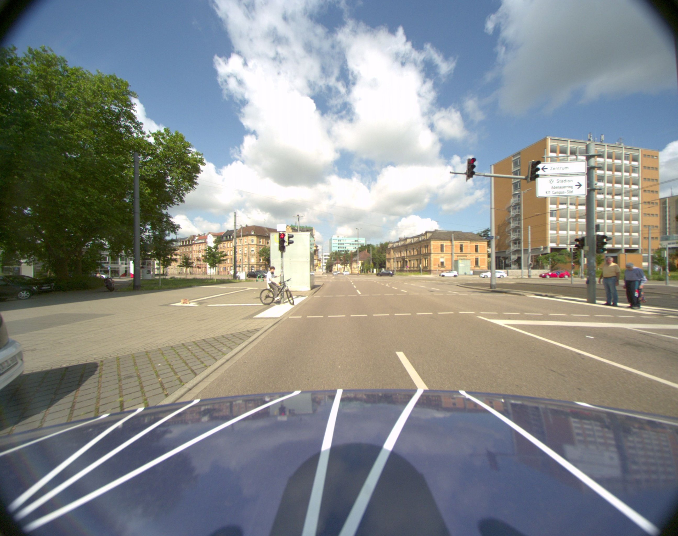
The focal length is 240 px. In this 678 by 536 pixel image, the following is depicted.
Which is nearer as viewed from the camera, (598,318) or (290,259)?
(598,318)

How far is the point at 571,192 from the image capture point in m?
10.2

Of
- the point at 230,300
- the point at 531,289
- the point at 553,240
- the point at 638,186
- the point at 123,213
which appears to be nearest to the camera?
the point at 230,300

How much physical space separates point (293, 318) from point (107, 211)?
19.8m

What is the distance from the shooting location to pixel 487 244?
75941mm

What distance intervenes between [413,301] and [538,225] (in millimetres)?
79420

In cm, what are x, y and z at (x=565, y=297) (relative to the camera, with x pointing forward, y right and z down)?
(1364, 1293, 156)

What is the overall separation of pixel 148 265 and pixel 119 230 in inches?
993

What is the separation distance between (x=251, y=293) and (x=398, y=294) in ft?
33.6

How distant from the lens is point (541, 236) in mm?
67752

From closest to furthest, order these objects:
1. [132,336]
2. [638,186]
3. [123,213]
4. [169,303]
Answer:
[132,336], [169,303], [123,213], [638,186]

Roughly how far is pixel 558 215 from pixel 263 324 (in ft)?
292

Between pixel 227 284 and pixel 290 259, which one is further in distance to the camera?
pixel 227 284

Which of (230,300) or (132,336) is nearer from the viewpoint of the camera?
(132,336)

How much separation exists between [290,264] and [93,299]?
11122mm

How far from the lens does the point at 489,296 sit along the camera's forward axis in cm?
1400

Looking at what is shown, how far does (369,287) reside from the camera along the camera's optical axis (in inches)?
817

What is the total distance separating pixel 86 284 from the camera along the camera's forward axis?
21537mm

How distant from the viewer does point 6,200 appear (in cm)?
1559

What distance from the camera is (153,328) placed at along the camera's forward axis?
24.0ft

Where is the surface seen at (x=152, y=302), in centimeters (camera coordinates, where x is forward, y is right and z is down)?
(1256, -992, 167)

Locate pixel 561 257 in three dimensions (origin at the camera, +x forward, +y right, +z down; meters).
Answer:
(61.65, 57.39, -3.28)

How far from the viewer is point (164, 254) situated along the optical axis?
20.9 meters
